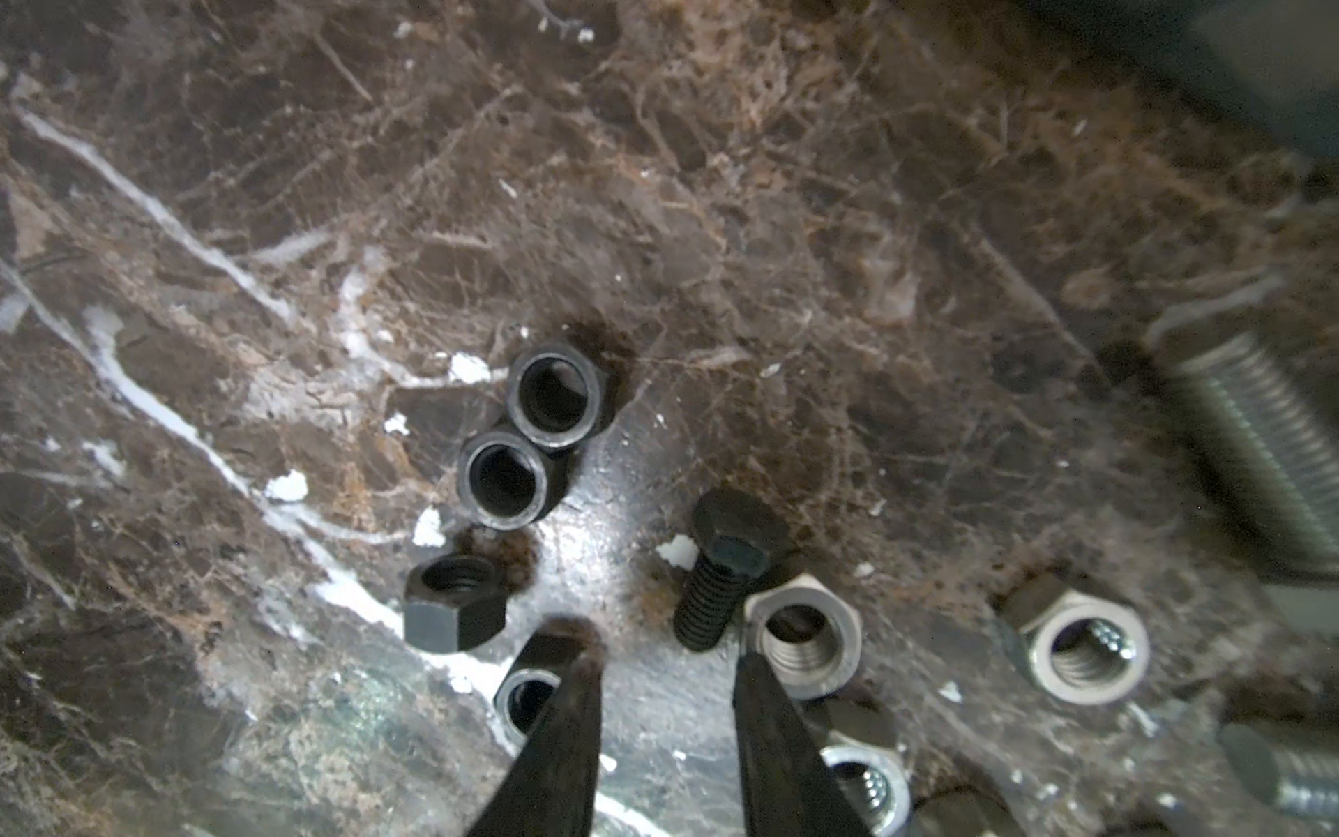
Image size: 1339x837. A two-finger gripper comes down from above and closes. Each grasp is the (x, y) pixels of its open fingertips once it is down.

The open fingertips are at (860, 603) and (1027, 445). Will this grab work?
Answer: No

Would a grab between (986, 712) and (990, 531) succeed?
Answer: No

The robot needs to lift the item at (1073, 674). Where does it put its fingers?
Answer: [[975, 704], [1144, 548]]

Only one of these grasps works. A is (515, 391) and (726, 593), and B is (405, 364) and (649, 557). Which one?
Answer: B

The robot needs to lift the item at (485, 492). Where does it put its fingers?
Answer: [[469, 367], [624, 497]]

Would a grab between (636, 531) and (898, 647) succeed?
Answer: Yes

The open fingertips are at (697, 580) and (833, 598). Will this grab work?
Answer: No

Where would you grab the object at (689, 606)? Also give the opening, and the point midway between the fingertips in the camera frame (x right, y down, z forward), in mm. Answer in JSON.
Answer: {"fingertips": [[629, 557], [911, 612]], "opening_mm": 62, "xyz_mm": [22, 35, 104]}

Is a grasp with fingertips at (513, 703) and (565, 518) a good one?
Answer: No

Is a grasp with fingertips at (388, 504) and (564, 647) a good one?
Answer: No

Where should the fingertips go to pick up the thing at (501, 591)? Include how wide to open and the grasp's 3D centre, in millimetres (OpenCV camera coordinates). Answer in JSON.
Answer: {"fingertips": [[451, 674], [504, 491]], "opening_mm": 48, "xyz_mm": [-45, 38, 112]}

